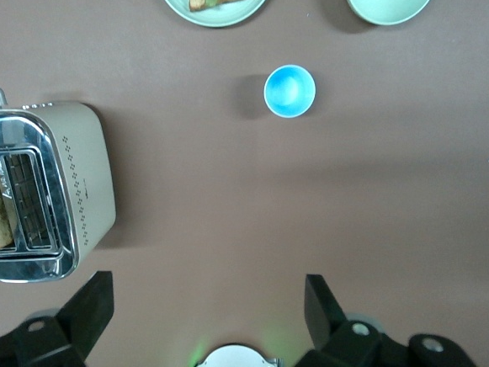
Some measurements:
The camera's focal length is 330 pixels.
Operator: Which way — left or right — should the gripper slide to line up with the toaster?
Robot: left
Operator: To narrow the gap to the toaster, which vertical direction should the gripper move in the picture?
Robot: up
